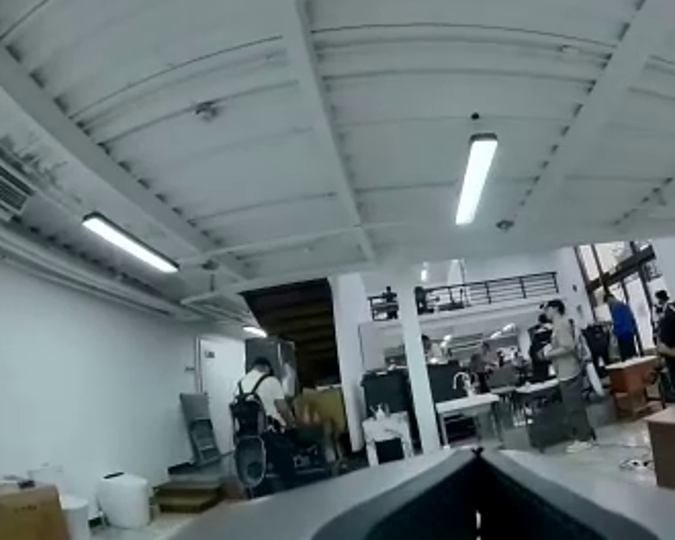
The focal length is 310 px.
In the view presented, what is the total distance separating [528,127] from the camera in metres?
1.97

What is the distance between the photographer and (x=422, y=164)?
2.50 meters

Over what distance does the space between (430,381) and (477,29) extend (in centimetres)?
335.9

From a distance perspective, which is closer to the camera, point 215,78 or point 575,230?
point 215,78

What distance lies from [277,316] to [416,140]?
333.8 cm

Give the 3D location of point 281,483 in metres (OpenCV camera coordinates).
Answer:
(-0.700, 2.052, 2.817)

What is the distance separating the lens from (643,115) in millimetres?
1550

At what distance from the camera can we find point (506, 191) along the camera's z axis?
9.081 feet

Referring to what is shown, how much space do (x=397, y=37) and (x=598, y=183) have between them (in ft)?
8.70

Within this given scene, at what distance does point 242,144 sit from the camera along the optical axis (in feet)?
7.62

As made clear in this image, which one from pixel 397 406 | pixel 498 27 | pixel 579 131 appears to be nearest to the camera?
pixel 498 27

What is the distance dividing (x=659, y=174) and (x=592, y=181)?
36.28 inches

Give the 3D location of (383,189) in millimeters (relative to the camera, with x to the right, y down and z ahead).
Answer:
(393, -747, 2841)

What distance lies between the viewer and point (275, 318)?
4781 mm

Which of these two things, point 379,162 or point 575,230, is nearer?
point 379,162

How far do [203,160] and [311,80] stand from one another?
3.999ft

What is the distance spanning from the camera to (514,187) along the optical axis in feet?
8.87

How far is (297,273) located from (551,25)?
3698 millimetres

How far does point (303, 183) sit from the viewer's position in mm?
2768

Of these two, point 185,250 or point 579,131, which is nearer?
point 579,131

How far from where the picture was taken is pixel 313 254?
4.07m

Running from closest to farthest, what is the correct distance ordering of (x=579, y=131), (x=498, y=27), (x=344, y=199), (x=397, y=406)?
(x=498, y=27) < (x=579, y=131) < (x=344, y=199) < (x=397, y=406)

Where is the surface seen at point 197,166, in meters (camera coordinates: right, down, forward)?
(-1.121, -0.792, 2.508)
